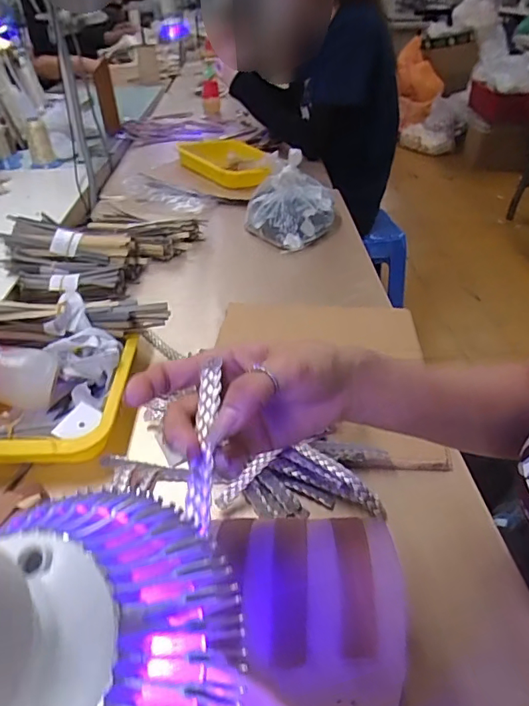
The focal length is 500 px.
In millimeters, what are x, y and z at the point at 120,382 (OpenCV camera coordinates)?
(-152, 31, 527)

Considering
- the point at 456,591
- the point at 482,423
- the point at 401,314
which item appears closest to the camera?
the point at 482,423

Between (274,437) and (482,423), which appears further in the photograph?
(482,423)

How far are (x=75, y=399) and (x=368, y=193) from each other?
3.839ft

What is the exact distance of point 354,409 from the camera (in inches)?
12.94

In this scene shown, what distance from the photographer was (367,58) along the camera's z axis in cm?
121.7

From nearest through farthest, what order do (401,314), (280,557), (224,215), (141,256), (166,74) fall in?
(280,557), (401,314), (141,256), (224,215), (166,74)

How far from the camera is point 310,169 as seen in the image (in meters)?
1.256

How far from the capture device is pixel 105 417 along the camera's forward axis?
1.599 ft

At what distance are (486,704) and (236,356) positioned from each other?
295 millimetres

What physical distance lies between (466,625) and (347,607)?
0.523ft

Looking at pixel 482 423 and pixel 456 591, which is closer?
pixel 482 423

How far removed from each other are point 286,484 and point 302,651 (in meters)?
0.184

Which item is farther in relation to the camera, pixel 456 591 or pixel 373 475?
pixel 373 475

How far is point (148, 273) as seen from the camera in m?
0.801

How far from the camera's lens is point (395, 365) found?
343 millimetres

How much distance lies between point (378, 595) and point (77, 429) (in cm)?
35.5

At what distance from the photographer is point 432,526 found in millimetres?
447

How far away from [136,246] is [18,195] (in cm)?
42.6

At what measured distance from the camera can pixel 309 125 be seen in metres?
1.251

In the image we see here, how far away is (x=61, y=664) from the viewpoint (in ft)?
0.320

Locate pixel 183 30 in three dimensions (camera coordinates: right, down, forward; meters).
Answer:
(-0.194, -0.775, 1.202)

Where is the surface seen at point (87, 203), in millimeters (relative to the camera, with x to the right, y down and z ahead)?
(-368, -311, 1038)
